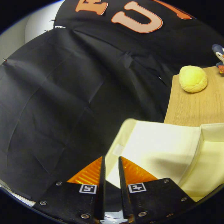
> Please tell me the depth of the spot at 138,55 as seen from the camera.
72.1 centimetres from the camera.
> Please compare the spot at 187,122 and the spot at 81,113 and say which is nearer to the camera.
the spot at 187,122
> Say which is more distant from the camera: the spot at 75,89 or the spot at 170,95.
The spot at 75,89 is further away.
